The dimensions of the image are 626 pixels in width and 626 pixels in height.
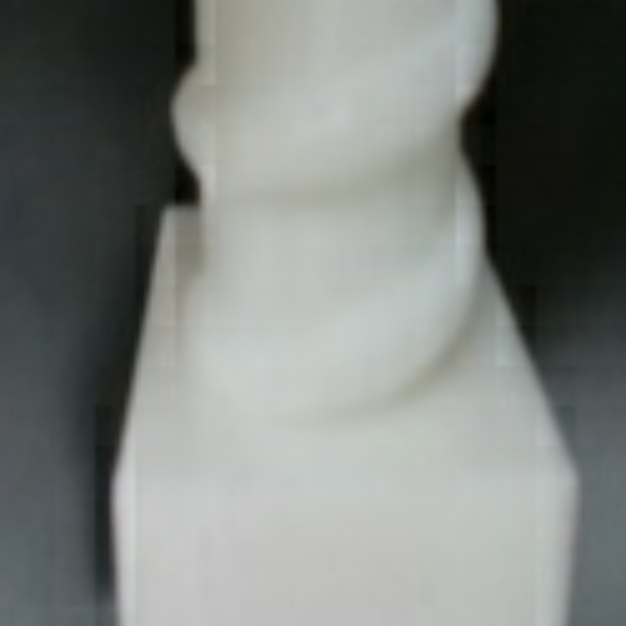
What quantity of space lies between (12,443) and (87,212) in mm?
17

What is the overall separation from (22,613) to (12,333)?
20mm

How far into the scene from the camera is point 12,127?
0.243 ft

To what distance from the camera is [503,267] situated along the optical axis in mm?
82

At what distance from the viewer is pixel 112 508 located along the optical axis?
85mm

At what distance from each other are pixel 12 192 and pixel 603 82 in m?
0.058

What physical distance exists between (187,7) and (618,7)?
4.0 cm

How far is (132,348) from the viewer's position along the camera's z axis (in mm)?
81

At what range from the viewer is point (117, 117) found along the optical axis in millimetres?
75

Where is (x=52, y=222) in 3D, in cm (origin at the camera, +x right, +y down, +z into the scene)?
(-2.6, -0.5, 7.7)

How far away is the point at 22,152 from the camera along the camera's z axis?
0.245 ft

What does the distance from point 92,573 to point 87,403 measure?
0.012 m

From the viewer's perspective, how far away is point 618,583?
0.305 feet

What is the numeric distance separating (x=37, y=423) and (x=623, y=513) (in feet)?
0.211

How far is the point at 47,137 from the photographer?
0.075 metres

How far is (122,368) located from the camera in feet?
0.267

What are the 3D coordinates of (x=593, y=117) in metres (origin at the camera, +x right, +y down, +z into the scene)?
(0.027, -0.011, 0.079)

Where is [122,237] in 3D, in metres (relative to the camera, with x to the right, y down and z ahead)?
(-0.019, -0.004, 0.078)
